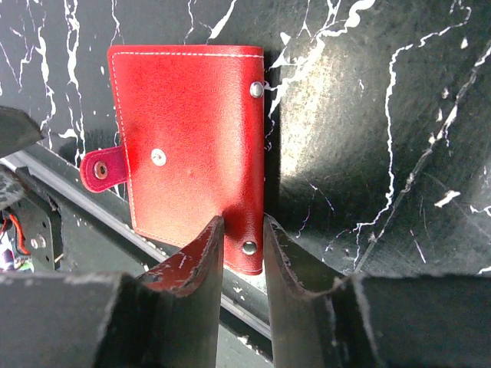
### Whether the red wallet at x=189, y=155 is to the gripper's right. Write 1 for yes and 0 for no.
0

### Whether the metal snap at x=100, y=169 is to the gripper's right. Write 1 for yes and 0 for no.
0

### In gripper-forward terms, how far away is the red wallet at x=189, y=155 from the tips?
2.3 centimeters

### How far away along the pointing direction is the metal snap at x=100, y=169 from the gripper fingertips?
2.6 centimeters

